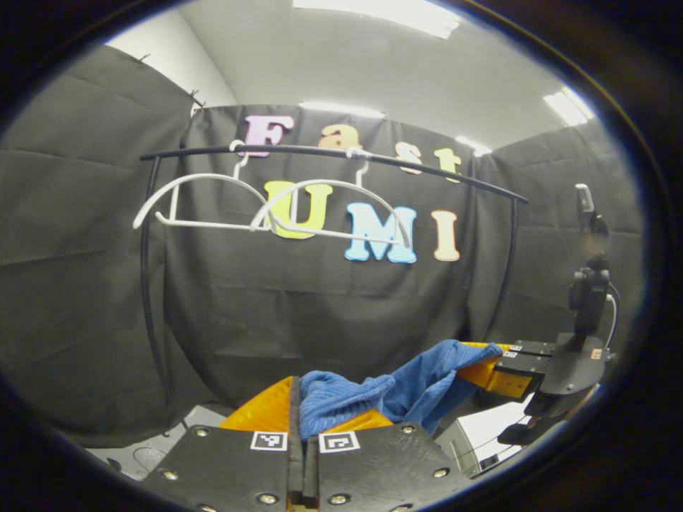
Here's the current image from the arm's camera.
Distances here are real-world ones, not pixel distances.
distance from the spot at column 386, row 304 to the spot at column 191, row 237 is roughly 83.4 cm
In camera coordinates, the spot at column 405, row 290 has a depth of 84.1 cm.
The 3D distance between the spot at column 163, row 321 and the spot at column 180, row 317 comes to 11.9 cm.
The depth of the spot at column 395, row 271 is 83.9 cm.
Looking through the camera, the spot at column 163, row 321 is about 75.0 cm away.
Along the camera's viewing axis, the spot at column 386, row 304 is 82.7 cm out.
